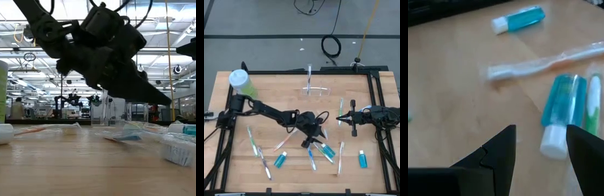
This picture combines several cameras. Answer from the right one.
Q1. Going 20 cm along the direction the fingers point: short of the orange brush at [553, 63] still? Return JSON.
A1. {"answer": false}

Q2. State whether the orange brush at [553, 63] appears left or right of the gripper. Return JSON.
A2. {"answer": "right"}

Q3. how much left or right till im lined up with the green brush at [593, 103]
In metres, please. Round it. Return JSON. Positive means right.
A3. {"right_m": 0.06}

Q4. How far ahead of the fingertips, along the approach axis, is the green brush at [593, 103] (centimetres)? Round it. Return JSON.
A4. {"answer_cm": 7}

